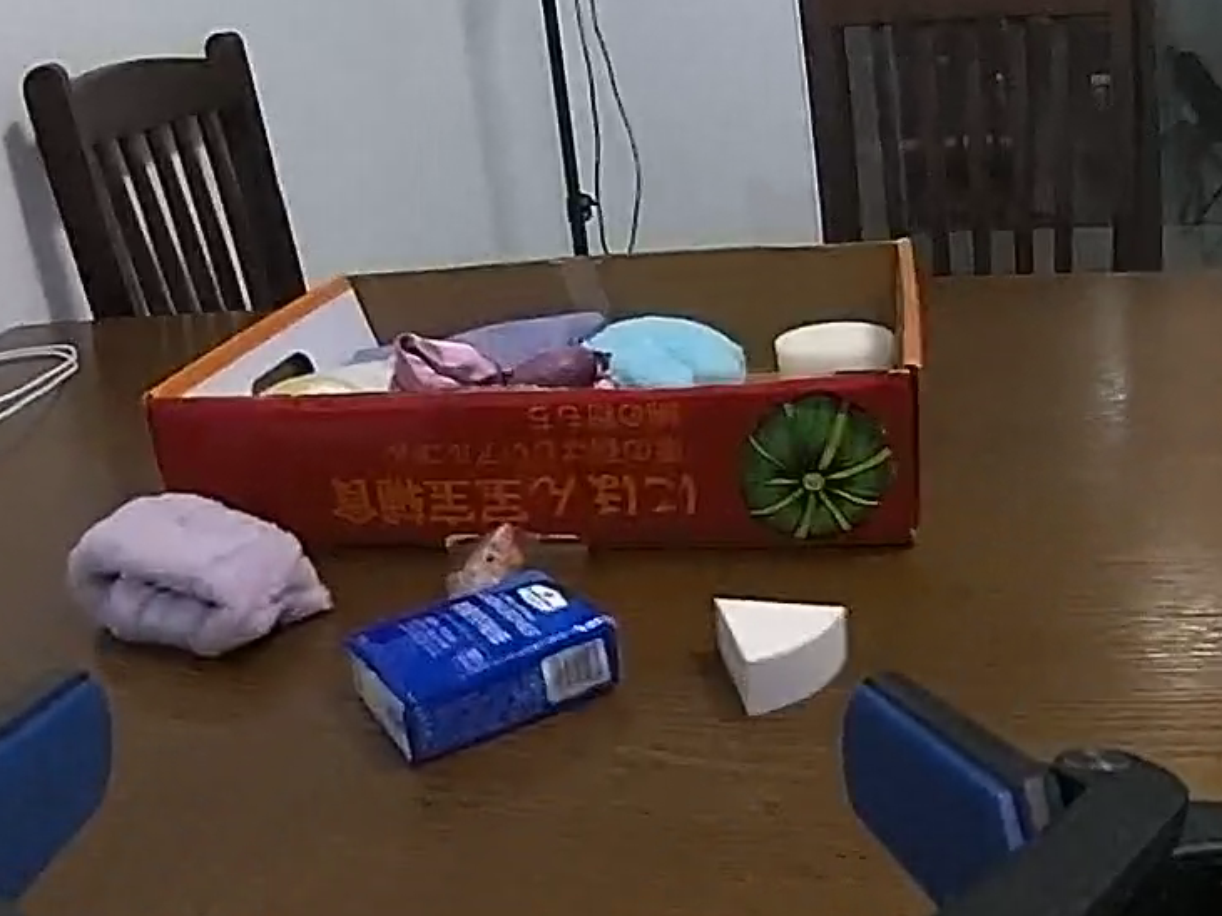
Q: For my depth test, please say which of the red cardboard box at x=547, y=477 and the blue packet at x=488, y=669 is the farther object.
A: The red cardboard box
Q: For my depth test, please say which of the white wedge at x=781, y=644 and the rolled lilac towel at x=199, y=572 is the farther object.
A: The rolled lilac towel
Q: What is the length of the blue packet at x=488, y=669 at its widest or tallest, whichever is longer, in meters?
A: 0.079 m
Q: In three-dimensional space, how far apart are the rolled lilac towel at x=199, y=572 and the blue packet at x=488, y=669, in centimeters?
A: 12.8 cm
